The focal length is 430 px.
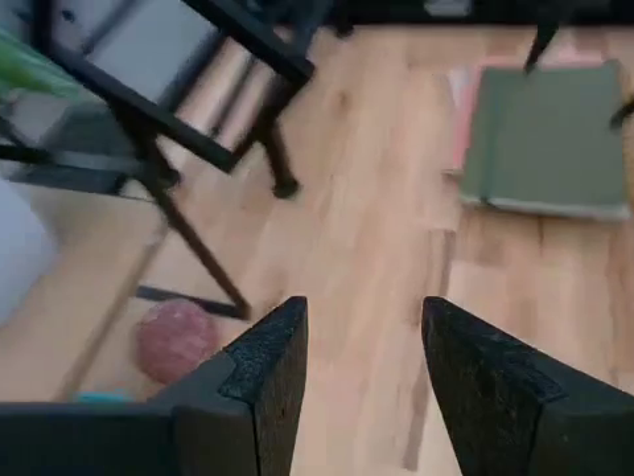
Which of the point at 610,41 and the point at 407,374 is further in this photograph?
the point at 610,41

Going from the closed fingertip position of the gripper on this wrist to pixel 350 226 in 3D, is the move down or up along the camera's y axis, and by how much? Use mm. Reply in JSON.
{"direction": "up", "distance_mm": 30}

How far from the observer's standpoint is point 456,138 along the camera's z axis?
1.434 ft

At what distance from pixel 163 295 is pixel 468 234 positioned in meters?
0.278

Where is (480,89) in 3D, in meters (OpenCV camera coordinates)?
(0.171, -0.155, 0.441)

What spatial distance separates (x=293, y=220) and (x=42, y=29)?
256 millimetres

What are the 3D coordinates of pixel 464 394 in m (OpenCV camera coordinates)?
(0.028, 0.030, 0.080)

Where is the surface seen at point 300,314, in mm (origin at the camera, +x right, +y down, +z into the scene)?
(-4, 17, 94)

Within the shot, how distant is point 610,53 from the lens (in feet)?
1.541

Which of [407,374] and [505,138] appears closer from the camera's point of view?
[407,374]

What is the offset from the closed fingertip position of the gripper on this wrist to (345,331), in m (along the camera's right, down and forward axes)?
(0.009, 0.054, 0.231)

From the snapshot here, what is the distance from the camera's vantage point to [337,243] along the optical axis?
1.274 ft

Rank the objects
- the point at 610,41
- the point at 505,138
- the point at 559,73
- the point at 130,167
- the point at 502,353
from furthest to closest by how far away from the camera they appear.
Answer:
the point at 610,41 → the point at 559,73 → the point at 505,138 → the point at 130,167 → the point at 502,353

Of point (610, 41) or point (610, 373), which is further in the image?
point (610, 41)

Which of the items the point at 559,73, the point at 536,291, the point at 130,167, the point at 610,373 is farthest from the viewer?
the point at 559,73

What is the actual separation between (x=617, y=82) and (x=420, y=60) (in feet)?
0.701

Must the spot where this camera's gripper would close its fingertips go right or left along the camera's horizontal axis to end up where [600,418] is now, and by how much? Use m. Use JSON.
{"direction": "right", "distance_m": 0.018}

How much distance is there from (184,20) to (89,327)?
0.826ft

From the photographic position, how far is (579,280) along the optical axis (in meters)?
0.327

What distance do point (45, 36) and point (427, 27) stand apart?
436 millimetres

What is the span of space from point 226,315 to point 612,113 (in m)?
0.390

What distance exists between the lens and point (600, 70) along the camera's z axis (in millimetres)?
414

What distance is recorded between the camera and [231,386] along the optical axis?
6.2 cm

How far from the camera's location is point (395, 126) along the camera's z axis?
0.463m

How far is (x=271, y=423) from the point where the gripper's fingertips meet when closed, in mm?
48

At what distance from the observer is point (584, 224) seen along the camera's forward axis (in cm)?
35.4

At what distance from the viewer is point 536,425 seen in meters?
0.058
